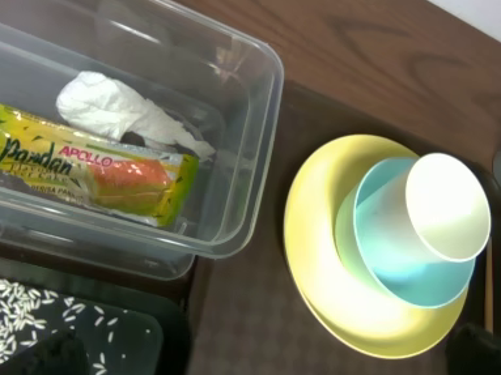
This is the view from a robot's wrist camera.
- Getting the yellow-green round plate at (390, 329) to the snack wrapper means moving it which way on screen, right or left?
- left
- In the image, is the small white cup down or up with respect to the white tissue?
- down
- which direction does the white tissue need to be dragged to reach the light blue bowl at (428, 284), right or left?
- right
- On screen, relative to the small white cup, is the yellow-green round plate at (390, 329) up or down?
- down
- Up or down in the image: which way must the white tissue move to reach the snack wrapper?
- down
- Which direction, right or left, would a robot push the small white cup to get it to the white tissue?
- left
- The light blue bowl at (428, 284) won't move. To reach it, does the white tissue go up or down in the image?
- down
